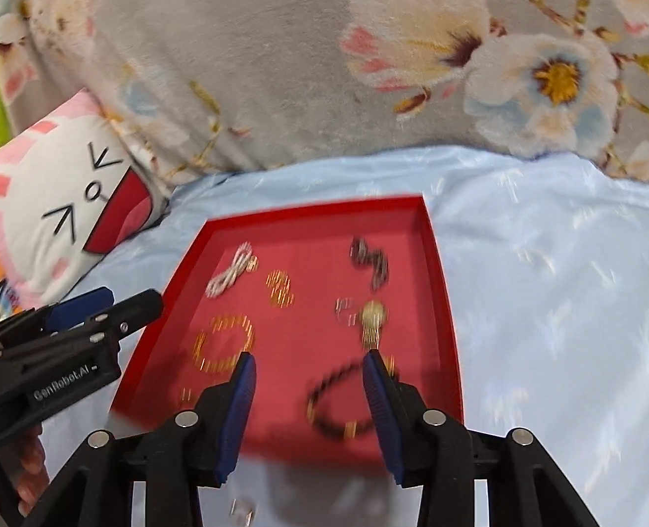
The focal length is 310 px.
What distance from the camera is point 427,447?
6.7 centimetres

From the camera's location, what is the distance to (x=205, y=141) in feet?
1.516

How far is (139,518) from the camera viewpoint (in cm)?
14.1

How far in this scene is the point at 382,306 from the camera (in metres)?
0.245

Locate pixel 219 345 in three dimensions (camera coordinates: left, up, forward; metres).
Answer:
(0.096, -0.074, 0.262)

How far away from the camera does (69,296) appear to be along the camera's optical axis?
38.9cm

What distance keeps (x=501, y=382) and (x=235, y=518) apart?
21.2 centimetres

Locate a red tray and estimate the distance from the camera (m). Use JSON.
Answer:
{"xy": [441, 288], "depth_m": 0.210}

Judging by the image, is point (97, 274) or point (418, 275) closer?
point (418, 275)

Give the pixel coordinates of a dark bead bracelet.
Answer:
[337,408]

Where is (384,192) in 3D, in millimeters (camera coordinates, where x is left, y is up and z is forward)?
(-70, 83, 348)

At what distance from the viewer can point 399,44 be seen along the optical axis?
278 millimetres

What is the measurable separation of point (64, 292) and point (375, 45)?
1.958 ft

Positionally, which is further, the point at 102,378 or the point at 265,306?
the point at 265,306

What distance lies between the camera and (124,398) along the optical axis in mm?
185

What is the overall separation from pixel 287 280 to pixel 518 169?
29.8 centimetres

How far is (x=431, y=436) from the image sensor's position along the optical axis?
0.069 metres

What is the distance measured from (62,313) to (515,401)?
320 mm

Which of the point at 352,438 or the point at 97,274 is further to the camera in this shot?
the point at 97,274
